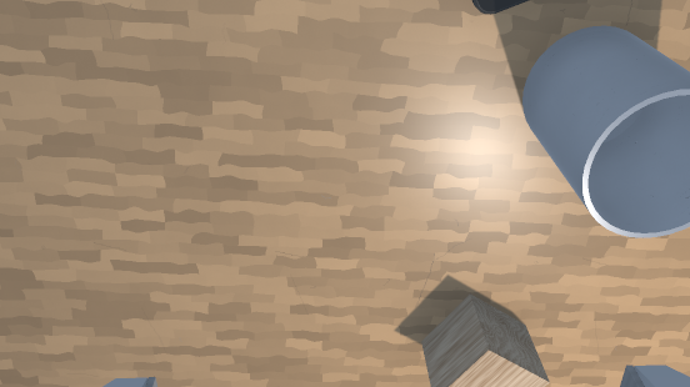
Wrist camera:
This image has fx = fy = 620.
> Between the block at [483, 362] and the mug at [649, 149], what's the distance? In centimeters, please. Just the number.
17.8
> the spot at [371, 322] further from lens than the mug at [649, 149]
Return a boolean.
true
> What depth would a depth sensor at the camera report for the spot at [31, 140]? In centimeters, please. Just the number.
39.3
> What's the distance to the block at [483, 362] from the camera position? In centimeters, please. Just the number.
42.9
